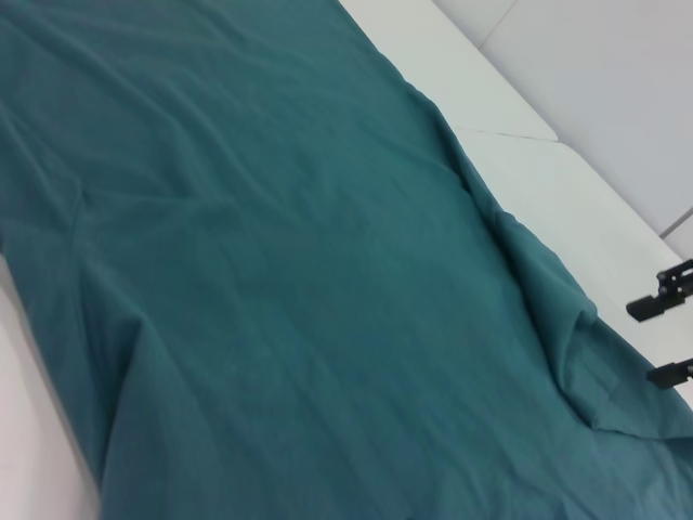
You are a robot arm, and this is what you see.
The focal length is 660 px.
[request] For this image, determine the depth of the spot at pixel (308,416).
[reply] 11.9 inches
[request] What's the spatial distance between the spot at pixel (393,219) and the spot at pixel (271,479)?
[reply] 9.9 inches
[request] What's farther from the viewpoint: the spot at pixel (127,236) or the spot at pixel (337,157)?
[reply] the spot at pixel (337,157)
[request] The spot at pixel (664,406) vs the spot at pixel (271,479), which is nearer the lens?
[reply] the spot at pixel (271,479)
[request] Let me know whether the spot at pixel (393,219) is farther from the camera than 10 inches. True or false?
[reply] true
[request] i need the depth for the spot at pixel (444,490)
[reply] 12.6 inches
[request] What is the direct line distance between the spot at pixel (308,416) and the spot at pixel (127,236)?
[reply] 4.8 inches
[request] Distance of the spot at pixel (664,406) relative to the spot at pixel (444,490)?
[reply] 9.8 inches
